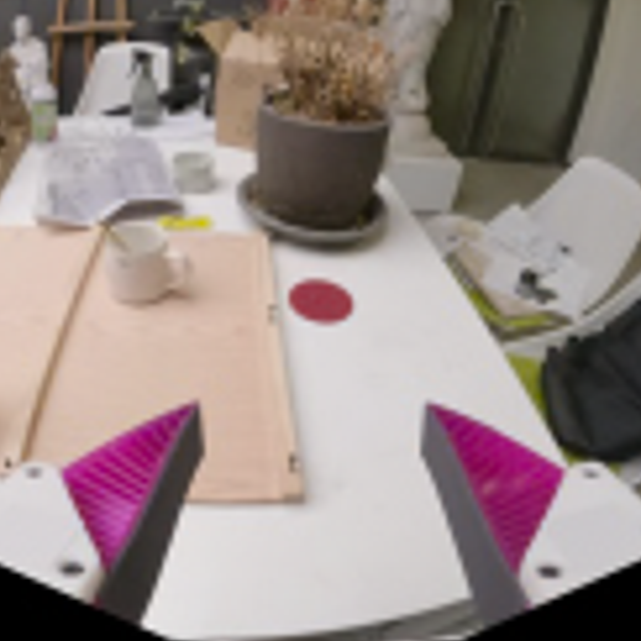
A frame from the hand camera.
If I drew a straight line from the surface at [464, 18] to the surface at [86, 65], how long would it be? A rough figure will do. Don't use digits. Answer: two hundred fifty-nine centimetres
From the camera's point of view, is the surface at [354, 501] or the surface at [291, 233] farther away? Answer: the surface at [291, 233]
camera to the surface at [464, 18] distance pls
A rough figure will do. Don't use digits. Answer: two hundred sixty-three centimetres
Where along the depth axis is the surface at [459, 606], counting from the camera? A rough figure will do. Don't use digits. Answer: thirty-six centimetres
Does the surface at [28, 13] lie beyond 130 centimetres of the camera? Answer yes or no. Answer: yes
which one is more distant the surface at [86, 65] or the surface at [543, 165] Answer: the surface at [543, 165]
